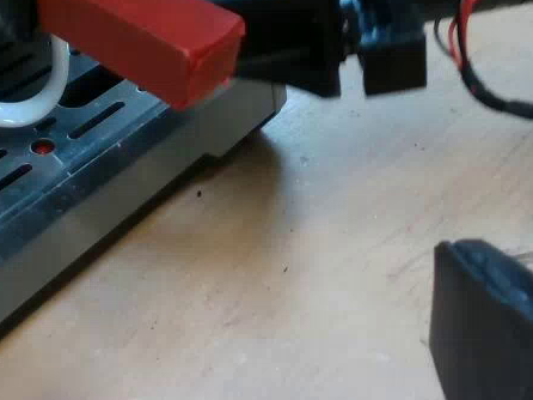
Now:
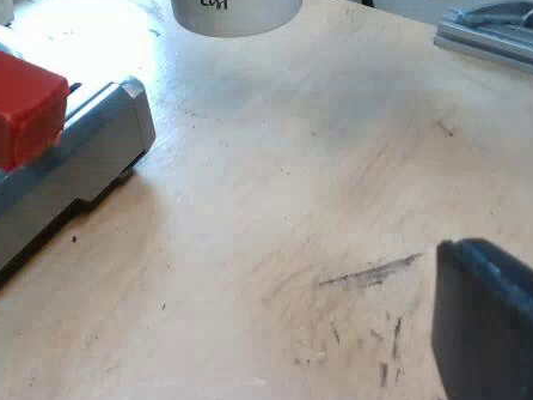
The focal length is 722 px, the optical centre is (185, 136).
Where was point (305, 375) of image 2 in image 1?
[430, 356]
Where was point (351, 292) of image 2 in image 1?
hidden
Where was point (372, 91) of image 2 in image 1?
[521, 71]
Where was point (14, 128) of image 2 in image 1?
[191, 65]
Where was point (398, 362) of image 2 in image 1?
hidden
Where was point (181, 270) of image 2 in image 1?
[304, 235]
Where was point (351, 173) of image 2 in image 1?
[493, 154]
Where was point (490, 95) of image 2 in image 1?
out of view
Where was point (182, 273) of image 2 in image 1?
[305, 239]
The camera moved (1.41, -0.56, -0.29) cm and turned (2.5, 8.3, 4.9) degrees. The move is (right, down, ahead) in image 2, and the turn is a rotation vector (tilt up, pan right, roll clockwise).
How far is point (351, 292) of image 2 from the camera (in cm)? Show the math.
In image 1: hidden, so can't triangulate
Estimated depth ≈ 37.6 cm
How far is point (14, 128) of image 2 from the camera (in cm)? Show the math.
In image 1: (191, 65)
Lens distortion: small
Without the rotation = (191, 65) rotated by (-2.5, -8.3, -4.9) degrees = (81, 100)
Parallax in x = 81 - 14 = 67 px
Pixels from centre = 81 - 185 = -104 px
Depth = (focal length * move right - pixels from centre * move ahead) / parallax = (722 * 1.41 - (-104) * (-0.29)) / 67 = (1018.02 - 30.16) / 67 = 987.86 / 67 = 14.7 cm
